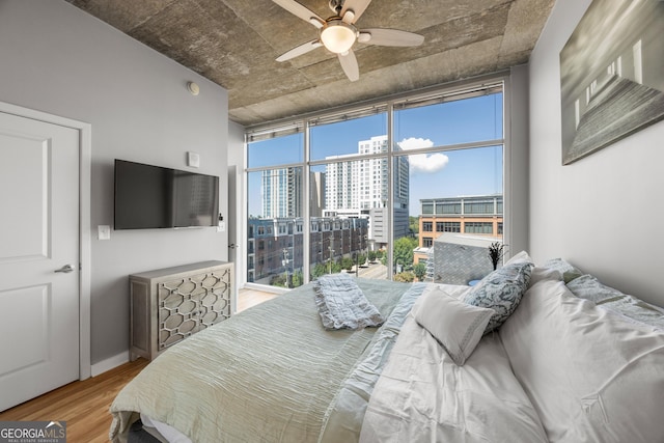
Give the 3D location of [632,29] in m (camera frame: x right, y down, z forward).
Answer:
(1.28, -0.82, 1.11)

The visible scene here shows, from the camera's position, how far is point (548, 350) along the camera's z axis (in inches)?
34.3

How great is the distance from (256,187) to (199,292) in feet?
8.09

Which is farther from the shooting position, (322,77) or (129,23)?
(322,77)

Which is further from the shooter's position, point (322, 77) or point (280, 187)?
point (280, 187)

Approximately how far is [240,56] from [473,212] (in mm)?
3170

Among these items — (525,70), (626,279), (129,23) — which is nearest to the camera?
(626,279)

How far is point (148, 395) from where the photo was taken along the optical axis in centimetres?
108

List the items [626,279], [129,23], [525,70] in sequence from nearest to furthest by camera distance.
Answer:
1. [626,279]
2. [129,23]
3. [525,70]

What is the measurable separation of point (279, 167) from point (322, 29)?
284cm

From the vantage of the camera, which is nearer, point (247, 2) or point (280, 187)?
point (247, 2)

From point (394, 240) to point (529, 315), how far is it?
8.44 ft

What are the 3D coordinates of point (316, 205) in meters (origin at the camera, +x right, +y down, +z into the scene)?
(-0.25, -0.25, 4.27)

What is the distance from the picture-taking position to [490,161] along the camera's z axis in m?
3.16

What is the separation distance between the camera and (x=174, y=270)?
2.61 meters

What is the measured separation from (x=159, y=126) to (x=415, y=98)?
3.04m

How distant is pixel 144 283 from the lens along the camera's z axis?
2291 millimetres

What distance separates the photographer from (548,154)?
90.0 inches

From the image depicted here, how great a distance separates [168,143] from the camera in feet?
8.95

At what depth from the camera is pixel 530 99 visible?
9.09ft

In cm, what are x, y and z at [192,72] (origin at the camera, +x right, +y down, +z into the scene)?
(-158, -169, 295)

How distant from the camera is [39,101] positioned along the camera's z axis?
189cm

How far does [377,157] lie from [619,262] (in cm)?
281
